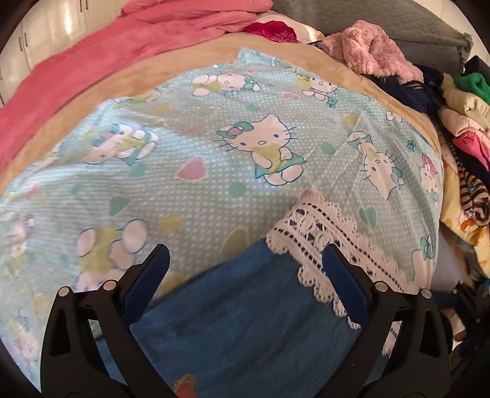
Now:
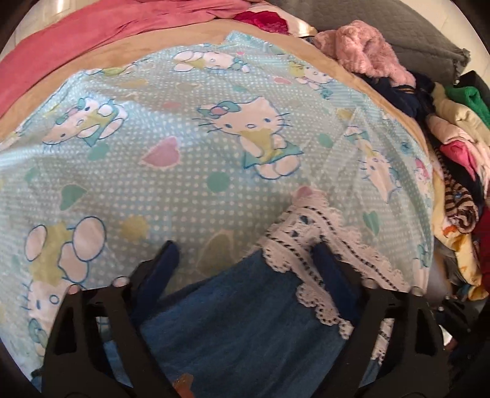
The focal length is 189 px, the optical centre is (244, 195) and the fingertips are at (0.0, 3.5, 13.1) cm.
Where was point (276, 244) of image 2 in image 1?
[276, 232]
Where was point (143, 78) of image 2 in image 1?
[167, 104]
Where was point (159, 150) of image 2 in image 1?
[188, 167]
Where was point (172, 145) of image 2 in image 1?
[199, 162]
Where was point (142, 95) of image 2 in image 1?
[169, 121]
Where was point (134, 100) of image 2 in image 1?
[164, 126]
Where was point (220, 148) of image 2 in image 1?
[237, 163]
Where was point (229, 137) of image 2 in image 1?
[243, 154]
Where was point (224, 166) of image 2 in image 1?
[241, 177]
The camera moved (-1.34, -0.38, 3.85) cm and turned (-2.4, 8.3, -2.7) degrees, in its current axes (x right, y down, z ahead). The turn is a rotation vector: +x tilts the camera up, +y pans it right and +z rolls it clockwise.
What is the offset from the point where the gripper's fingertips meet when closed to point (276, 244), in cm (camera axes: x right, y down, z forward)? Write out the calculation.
Same point in image 1: (276, 232)
Lens distortion: small
Without the rotation = (276, 232) rotated by (2.4, -8.3, 2.7) degrees = (247, 224)
Shift in x = 247 - 276 = -29 px
Pixels from centre = 247 - 244 = 3 px
Depth = (focal length * move right - pixels from centre * move ahead) / shift = (189 * (-1.34) - 3 * 3.85) / (-29) = (-253.26 - 11.55) / (-29) = -264.81 / (-29) = 9.1 cm
Right of the camera = (x - centre x) * depth / focal length = (276 - 244) * 9.1 / 189 = 1.5 cm
Down from the camera = (y - centre y) * depth / focal length = (244 - 195) * 9.1 / 189 = 2.4 cm
Offset = (right, down, depth) - fingertips = (1.5, 2.4, 9.1) - (0.0, 3.5, 13.1) = (1.5, -1.1, -4.0) cm
Between the fingers? no
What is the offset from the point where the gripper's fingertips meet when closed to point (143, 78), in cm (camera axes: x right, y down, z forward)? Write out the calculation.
Same point in image 1: (167, 104)
Lens distortion: too large to triangulate
Estimated depth ~ 18.1 cm
Right of the camera ~ -12.9 cm
Down from the camera ~ -14.9 cm
Offset = (right, down, depth) - fingertips = (-12.9, -14.9, 18.1) - (0.0, 3.5, 13.1) = (-12.9, -18.4, 5.0) cm
Between the fingers? no
